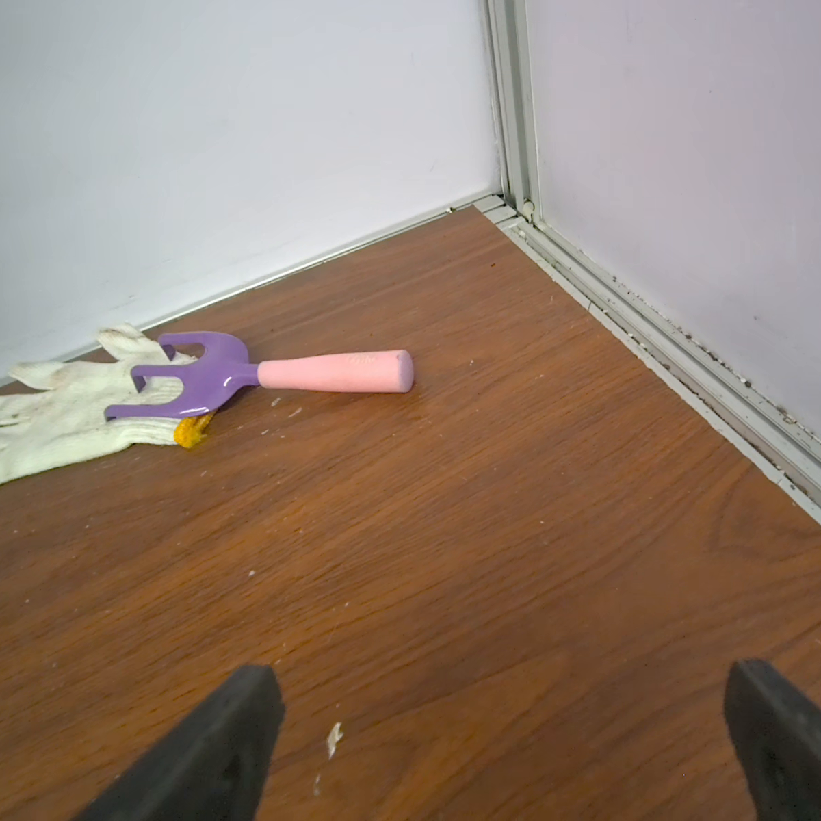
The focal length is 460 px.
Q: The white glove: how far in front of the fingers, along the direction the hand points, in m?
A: 0.242
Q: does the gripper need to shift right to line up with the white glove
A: no
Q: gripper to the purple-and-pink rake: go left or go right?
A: left
